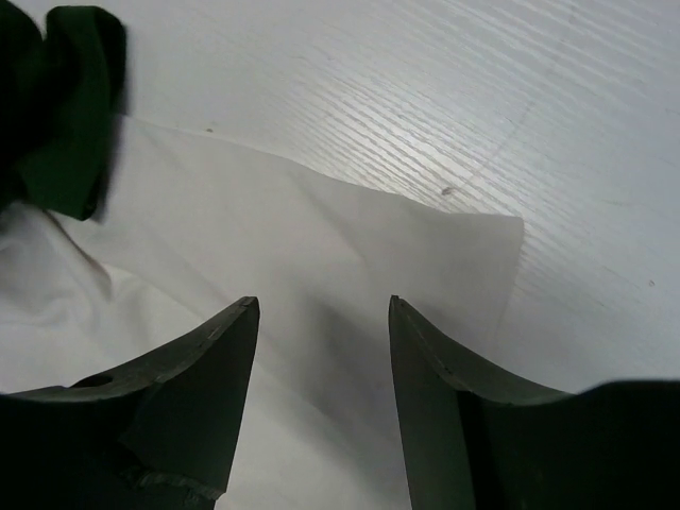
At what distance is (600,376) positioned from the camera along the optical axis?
17.8 centimetres

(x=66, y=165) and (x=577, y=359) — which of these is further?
(x=66, y=165)

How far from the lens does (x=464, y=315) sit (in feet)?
0.62

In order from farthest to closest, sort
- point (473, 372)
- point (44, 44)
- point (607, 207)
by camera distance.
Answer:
1. point (44, 44)
2. point (607, 207)
3. point (473, 372)

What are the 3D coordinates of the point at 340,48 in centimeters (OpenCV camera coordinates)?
(0.0, -9.9, 19.3)

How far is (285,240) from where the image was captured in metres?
0.21

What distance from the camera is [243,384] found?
0.13 metres

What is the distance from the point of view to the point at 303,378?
211mm

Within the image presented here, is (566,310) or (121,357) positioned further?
(121,357)

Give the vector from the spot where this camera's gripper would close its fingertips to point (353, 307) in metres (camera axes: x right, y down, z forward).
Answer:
(0.013, 0.006, 0.052)

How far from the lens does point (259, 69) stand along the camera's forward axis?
0.20m

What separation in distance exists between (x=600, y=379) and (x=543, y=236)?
6.7 cm

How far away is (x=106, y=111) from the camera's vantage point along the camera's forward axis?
8.38 inches

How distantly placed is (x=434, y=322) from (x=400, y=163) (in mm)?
75

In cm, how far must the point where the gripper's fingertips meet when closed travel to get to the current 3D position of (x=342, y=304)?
5.4

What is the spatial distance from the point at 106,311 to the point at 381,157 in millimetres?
178

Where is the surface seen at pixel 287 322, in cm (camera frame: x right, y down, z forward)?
(-2.7, 3.1, 21.1)

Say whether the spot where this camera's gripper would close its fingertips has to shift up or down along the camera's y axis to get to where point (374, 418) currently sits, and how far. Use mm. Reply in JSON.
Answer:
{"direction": "down", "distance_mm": 61}

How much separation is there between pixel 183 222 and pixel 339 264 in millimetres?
88

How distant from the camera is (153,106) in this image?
219 mm

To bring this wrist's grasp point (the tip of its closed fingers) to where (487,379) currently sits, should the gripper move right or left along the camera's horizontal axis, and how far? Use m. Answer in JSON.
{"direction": "right", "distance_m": 0.034}

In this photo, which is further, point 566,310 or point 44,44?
point 44,44

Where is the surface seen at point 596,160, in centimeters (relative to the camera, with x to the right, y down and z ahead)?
(10.7, -4.2, 17.2)

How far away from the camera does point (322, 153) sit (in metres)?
0.20

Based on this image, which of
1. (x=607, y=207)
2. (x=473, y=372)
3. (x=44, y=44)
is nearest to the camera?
(x=473, y=372)

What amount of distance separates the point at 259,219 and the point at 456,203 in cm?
9.6

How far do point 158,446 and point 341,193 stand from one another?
0.15 meters
